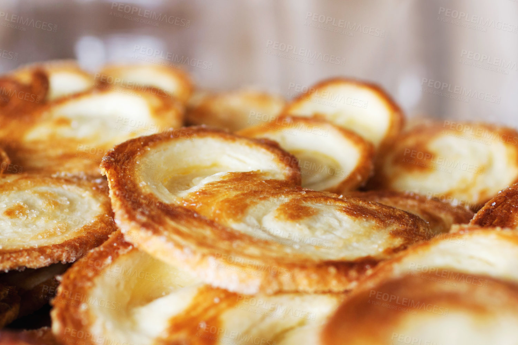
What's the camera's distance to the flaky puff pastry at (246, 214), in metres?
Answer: 0.21 m
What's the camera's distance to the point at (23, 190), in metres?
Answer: 0.23 m
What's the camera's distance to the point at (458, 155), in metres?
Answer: 0.28 m
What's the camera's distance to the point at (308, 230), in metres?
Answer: 0.20 m
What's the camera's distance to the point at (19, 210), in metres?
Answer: 0.22 m
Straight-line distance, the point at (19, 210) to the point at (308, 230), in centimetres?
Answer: 8 cm
